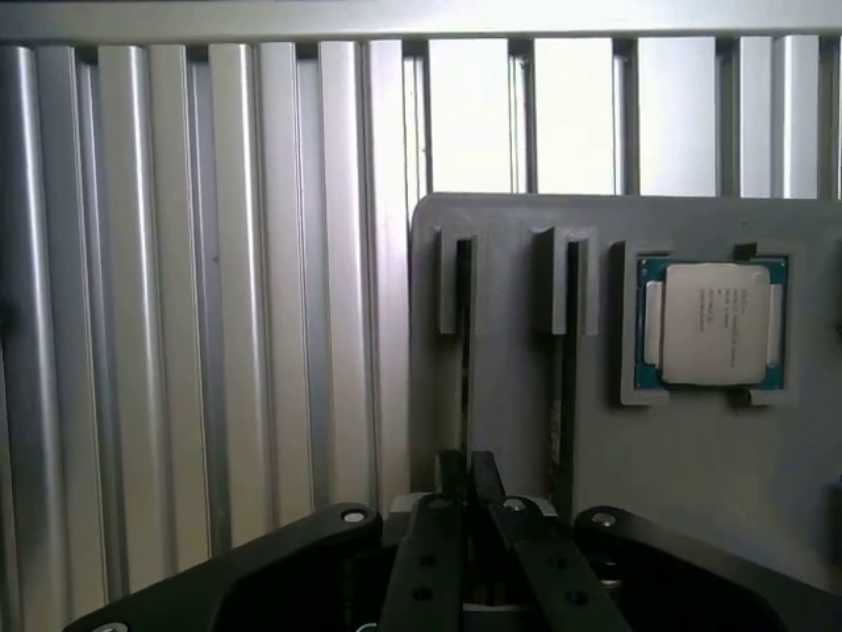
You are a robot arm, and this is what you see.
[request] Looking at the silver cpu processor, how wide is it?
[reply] 4.7 cm
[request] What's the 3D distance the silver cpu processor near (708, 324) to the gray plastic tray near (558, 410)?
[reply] 5.9 cm
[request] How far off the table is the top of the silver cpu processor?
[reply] 2.4 cm
